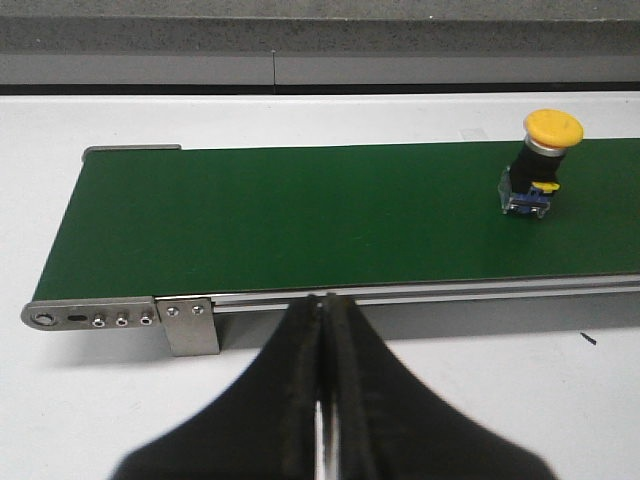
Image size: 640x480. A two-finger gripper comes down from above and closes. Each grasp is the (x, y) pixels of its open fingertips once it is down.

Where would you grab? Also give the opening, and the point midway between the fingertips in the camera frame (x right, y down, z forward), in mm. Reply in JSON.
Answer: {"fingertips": [[500, 158], [580, 161]], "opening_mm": 56, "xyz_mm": [155, -41, 349]}

